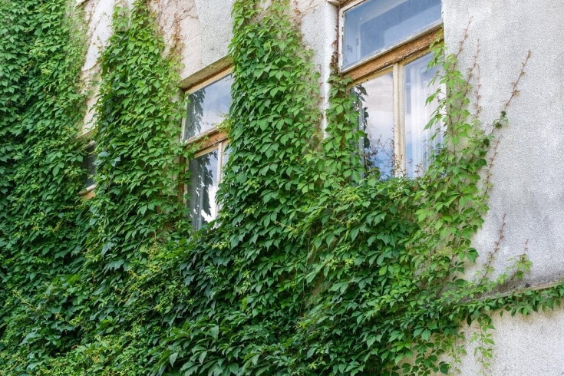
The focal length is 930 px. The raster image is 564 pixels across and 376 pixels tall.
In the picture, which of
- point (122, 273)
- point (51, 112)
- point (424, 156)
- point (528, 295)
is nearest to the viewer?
point (528, 295)

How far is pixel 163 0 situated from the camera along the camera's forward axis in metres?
11.6

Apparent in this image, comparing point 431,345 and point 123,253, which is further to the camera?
point 123,253

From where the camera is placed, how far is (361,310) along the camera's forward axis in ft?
25.5

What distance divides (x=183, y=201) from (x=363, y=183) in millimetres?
2850

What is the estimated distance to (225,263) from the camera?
29.9 ft

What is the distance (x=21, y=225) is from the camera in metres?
11.8

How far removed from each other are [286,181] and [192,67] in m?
2.60

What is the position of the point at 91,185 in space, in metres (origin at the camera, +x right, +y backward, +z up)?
(-2.45, -11.91, 0.03)

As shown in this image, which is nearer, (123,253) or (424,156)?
(424,156)

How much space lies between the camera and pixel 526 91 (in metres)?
7.41

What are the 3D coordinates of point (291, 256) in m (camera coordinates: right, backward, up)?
(0.09, -8.67, -0.64)

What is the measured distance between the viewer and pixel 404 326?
7.38 meters

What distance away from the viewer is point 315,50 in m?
9.45

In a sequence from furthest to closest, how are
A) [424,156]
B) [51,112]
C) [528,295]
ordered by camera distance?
1. [51,112]
2. [424,156]
3. [528,295]

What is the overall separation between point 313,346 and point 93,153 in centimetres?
486

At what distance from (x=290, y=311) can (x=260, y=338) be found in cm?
38

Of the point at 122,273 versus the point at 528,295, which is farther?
the point at 122,273

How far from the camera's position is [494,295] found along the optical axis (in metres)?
7.11

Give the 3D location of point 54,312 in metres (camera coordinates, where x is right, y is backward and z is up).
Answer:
(-2.62, -10.63, -1.44)

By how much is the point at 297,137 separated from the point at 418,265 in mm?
2074

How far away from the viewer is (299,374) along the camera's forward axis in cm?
778

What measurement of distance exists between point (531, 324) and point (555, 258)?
516 mm
